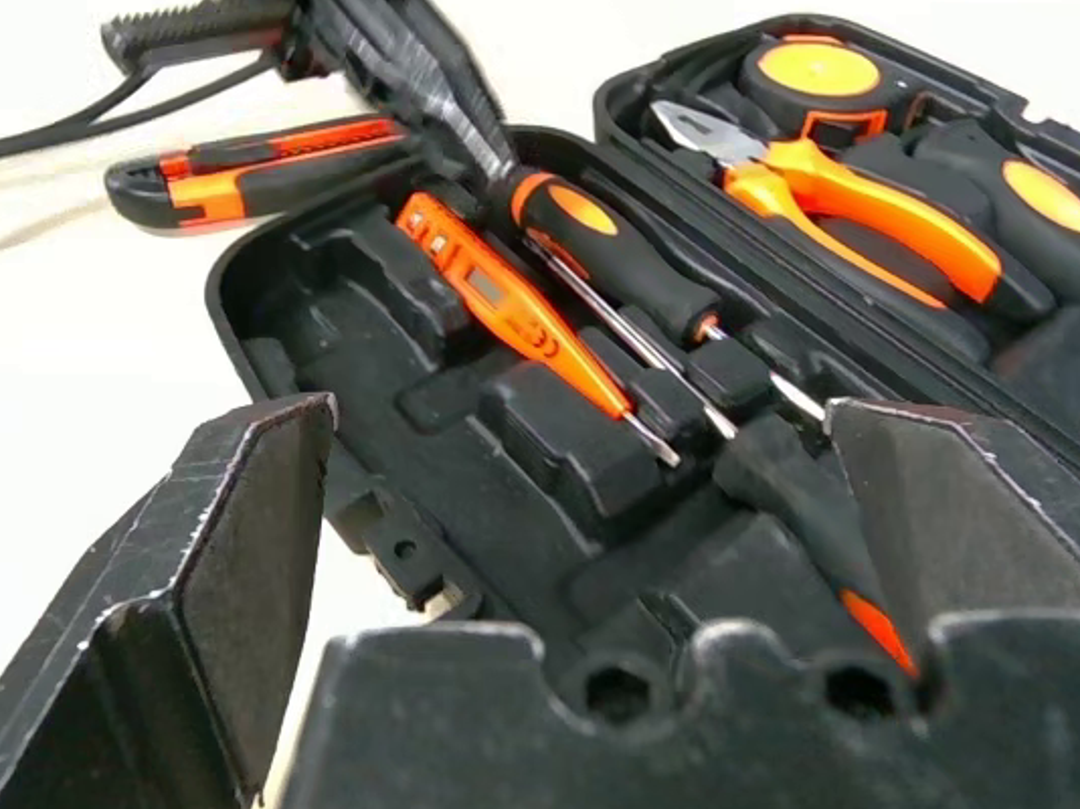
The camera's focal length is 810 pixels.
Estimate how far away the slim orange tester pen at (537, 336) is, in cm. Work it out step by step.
Actual size ≈ 1.5 cm
Edges: (521, 354), (557, 316)
Size in the image = √((557 − 521)² + (354 − 316)²) = 52 px
Depth = focal length × actual size / size in the image = 810 × 1.5 / 52 = 23.4 cm
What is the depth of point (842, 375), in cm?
21.6
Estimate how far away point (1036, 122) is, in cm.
28.3
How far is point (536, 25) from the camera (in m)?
0.380
